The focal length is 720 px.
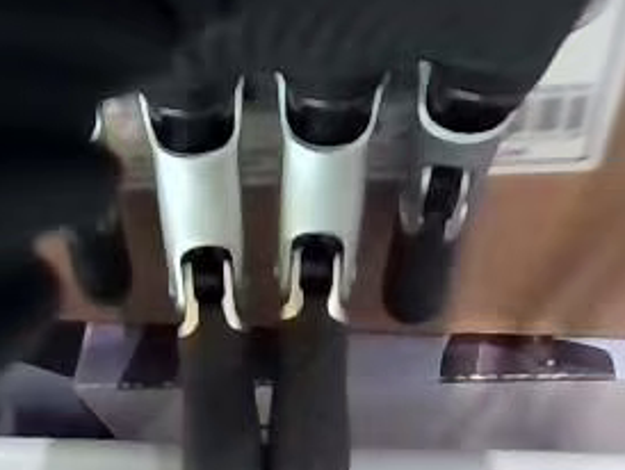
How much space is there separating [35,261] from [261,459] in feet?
0.198

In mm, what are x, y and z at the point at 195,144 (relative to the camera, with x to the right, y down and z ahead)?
(-17, -13, 107)

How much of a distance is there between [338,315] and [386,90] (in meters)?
0.036

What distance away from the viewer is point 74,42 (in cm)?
6.2

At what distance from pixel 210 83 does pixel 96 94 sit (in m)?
0.031

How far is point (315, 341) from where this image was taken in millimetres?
116

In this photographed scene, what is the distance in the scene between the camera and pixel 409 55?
8.8cm

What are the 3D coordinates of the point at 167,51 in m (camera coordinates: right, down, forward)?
(-0.015, -0.018, 0.072)

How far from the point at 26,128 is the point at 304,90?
43 millimetres

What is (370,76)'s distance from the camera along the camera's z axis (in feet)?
0.302

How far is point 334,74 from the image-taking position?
0.087 m

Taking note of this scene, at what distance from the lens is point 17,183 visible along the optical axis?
0.060 m

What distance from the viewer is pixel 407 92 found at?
0.391 ft

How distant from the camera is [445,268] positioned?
13.1 cm

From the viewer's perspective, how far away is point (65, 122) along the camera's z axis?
0.064 meters

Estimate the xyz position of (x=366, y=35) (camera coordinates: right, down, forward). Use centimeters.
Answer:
(0.5, -2.1, 8.2)

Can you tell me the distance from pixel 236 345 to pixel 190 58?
48 mm
